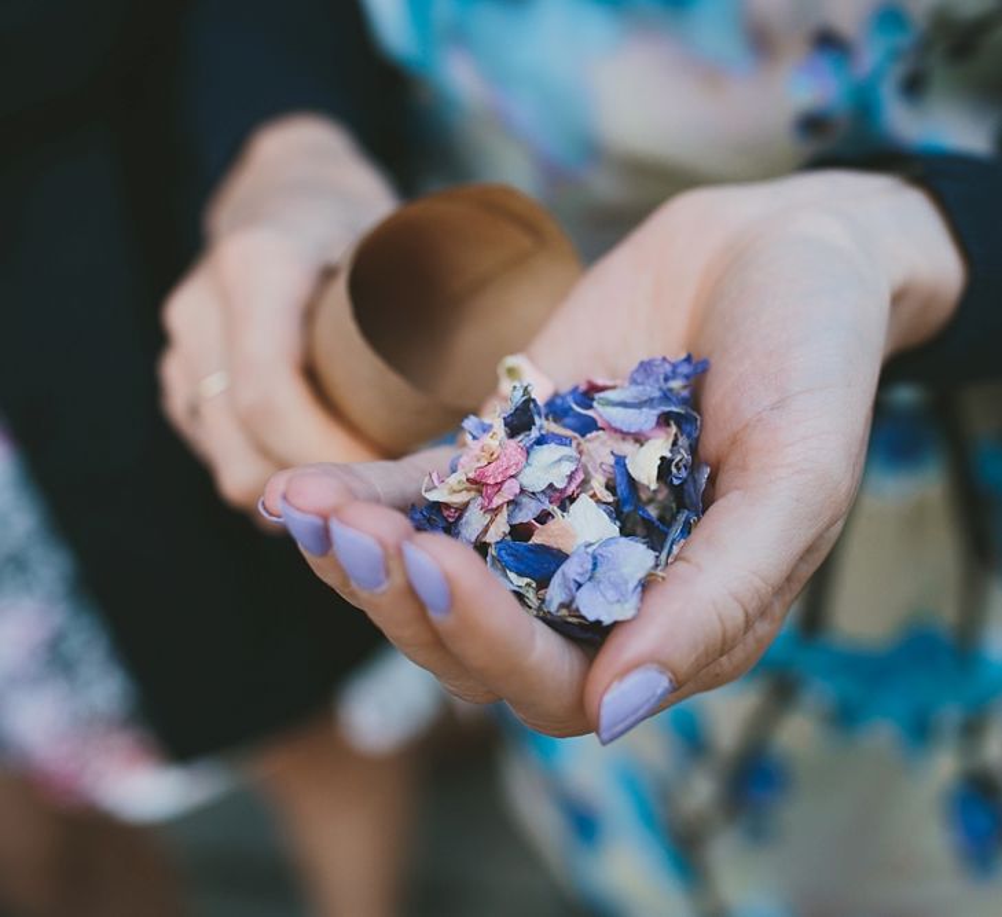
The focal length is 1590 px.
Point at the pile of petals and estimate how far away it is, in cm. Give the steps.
Position in the image: (576, 491)
Edges: (488, 560), (705, 367)
Span in pixels = sqrt((705 - 488)^2 + (560 - 367)^2) = 290 px
True span ≈ 6.3 cm
Depth = focal length * true span / span in pixels = 1590 * 6.3 / 290 = 34.5 cm
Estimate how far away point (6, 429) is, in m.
0.479
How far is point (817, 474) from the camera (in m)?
0.301
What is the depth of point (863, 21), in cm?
39.0
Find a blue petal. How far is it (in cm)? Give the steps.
Position in the image: (634, 407)
Edges: (595, 410), (678, 404)
Span in pixels = sqrt((678 - 595)^2 + (410 - 404)^2) = 83 px
True span ≈ 1.8 cm
Depth = focal length * true span / span in pixels = 1590 * 1.8 / 83 = 34.5 cm
